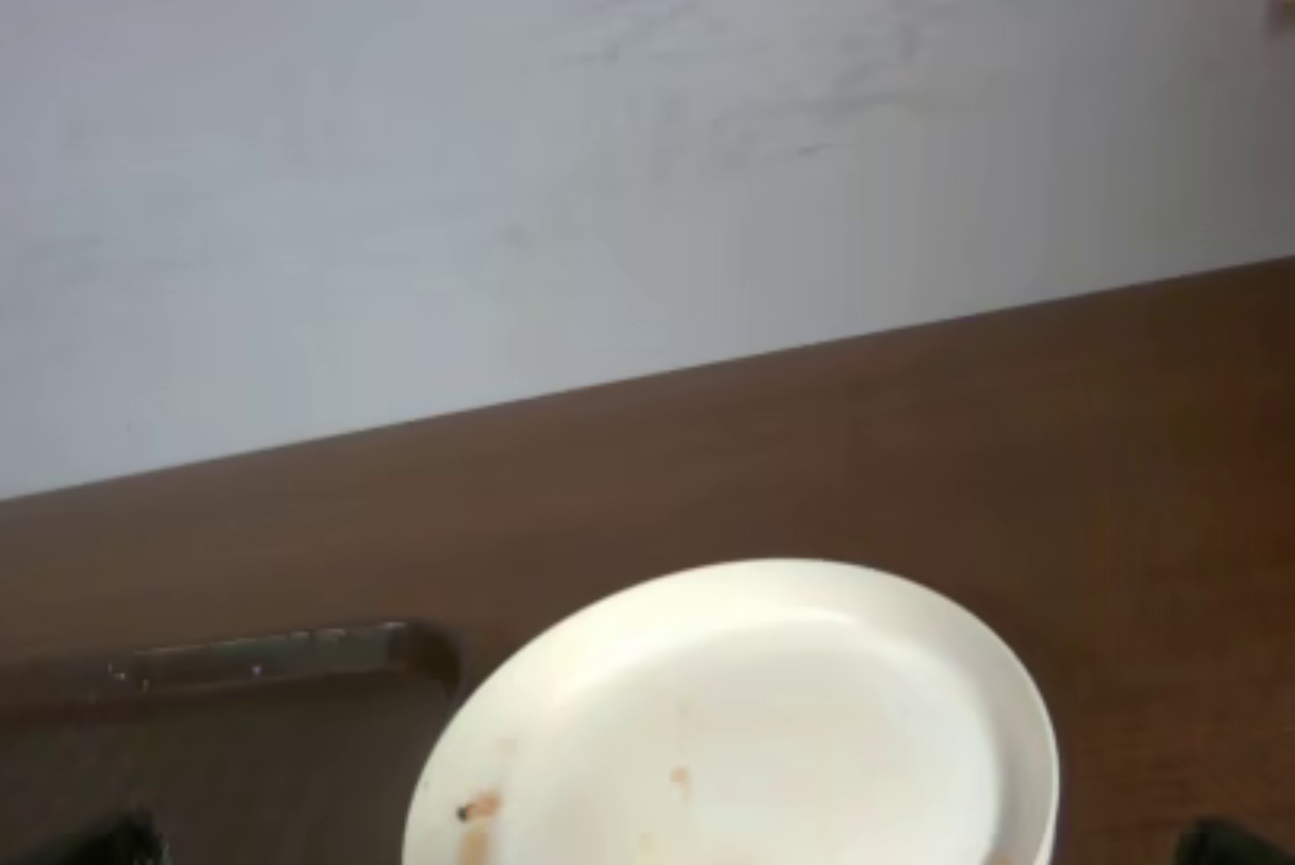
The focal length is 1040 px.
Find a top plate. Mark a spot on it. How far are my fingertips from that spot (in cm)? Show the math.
Where the fingertips would meet: pixel (658, 864), depth ~ 9.5 cm
Top plate: pixel (735, 809), depth ~ 30.7 cm
Forward = object depth - fingertip depth = 30.7 - 9.5 = 21.2 cm
Right of the fingertips ~ 2.2 cm
Down from the fingertips ~ 6.2 cm
Total distance = sqrt(forward**2 + right**2 + down**2) = sqrt(21.2**2 + 2.2**2 + 6.2**2) = 22.2 cm
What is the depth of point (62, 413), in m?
0.63
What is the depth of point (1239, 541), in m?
0.38
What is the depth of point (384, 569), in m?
0.49
